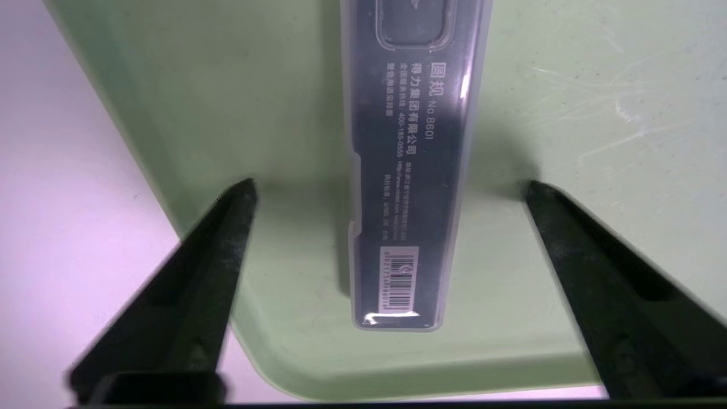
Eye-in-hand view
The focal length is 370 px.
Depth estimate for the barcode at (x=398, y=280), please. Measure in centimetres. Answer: 13.1 cm.
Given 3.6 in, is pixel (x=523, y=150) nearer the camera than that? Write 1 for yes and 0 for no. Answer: 0
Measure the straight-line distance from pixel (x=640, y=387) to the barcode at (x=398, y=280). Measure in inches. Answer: 2.9 in.
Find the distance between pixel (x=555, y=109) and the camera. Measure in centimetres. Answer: 11.1 cm.
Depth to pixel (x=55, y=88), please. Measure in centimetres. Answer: 11.7 cm.
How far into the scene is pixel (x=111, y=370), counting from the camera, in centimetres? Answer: 6.1 cm.
